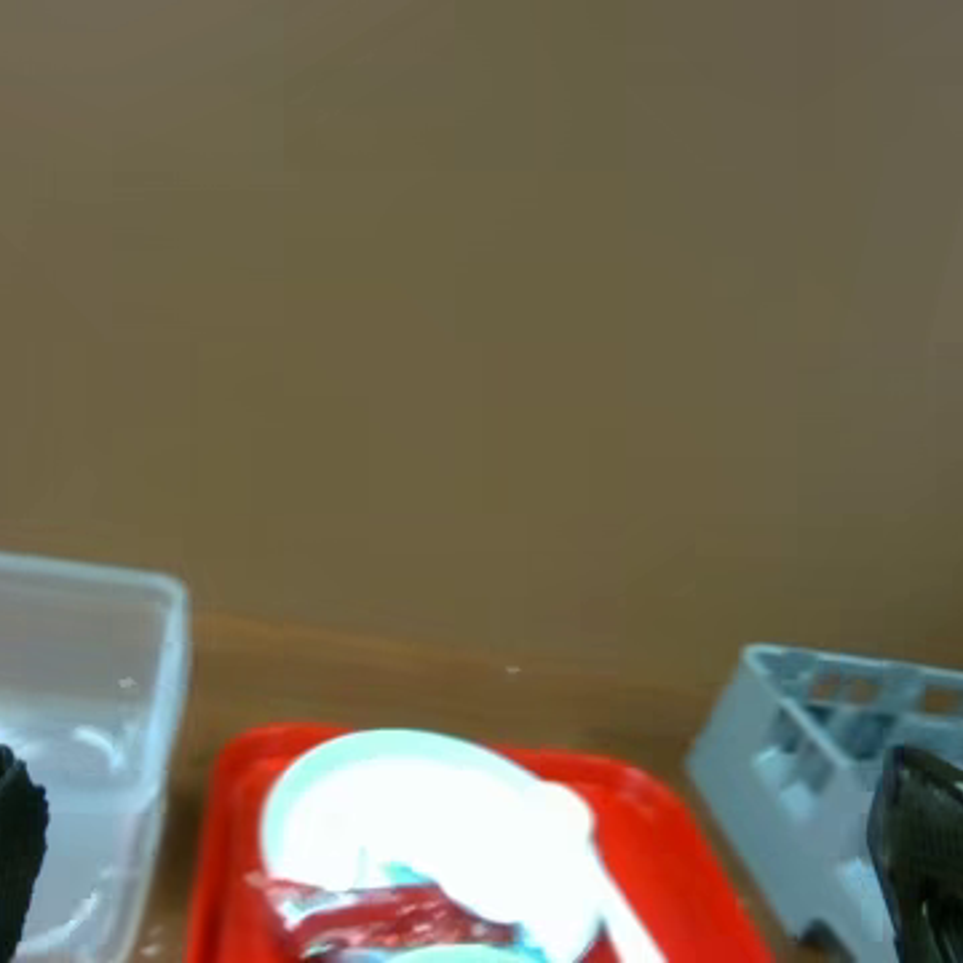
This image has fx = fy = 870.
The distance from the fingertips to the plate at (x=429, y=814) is 44.4 centimeters.
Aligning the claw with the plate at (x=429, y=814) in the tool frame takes 1.6 centimeters left and 32.6 centimeters down.
